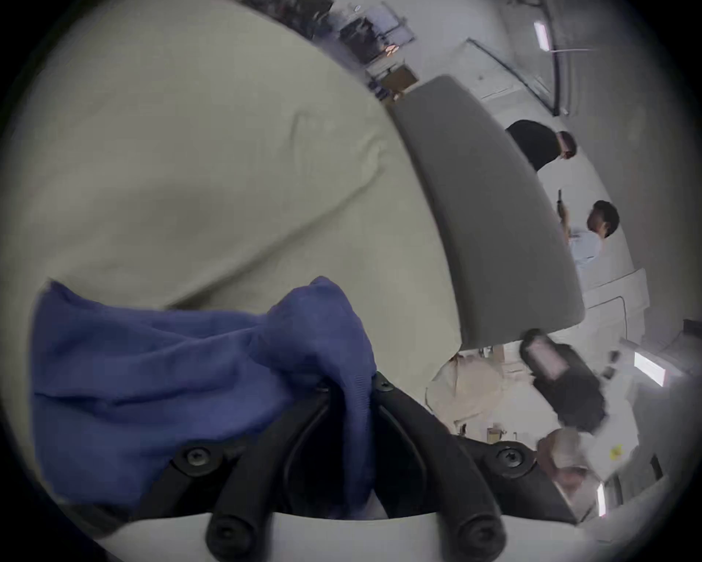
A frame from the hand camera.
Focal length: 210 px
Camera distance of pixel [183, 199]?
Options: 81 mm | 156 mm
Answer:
156 mm
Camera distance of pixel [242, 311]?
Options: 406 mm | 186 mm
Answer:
186 mm
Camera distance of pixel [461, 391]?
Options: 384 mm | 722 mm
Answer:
722 mm
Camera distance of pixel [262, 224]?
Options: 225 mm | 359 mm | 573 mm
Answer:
225 mm
